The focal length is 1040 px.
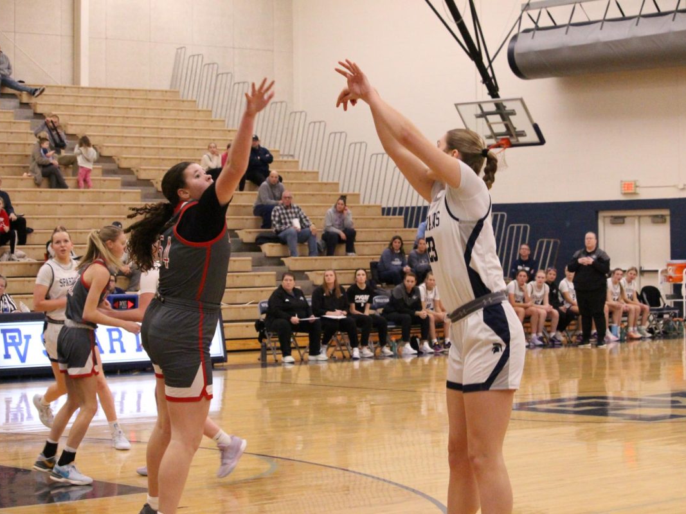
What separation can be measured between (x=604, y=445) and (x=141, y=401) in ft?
16.7

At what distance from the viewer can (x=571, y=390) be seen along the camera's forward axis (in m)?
10.7

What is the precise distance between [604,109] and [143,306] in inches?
707

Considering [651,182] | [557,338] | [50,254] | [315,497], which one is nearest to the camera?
[315,497]

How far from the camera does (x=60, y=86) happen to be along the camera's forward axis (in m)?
23.5

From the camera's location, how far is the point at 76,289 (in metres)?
6.62

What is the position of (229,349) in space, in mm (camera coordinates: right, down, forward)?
(-1800, 1460, 16481)

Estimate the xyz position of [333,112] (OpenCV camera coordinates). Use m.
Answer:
(-0.23, -3.65, 26.16)

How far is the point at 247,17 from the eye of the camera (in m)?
26.9

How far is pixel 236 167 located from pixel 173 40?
22.5 metres

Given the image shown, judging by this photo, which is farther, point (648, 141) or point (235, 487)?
point (648, 141)

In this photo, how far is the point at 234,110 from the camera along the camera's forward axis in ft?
85.4

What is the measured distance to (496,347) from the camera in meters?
4.01

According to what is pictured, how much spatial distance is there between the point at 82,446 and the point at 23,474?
1.10 meters

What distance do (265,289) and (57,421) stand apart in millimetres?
11279

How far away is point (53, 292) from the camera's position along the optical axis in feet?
23.9

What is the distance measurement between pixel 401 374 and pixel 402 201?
12.2 metres

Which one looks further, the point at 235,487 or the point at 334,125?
the point at 334,125

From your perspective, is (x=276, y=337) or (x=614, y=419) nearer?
(x=614, y=419)

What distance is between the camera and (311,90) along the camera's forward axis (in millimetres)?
26874

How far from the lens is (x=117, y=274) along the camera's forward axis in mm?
16052

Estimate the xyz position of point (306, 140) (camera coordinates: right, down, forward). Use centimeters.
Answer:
(-93, -297, 2647)

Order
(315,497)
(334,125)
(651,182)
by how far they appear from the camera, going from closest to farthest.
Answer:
1. (315,497)
2. (651,182)
3. (334,125)
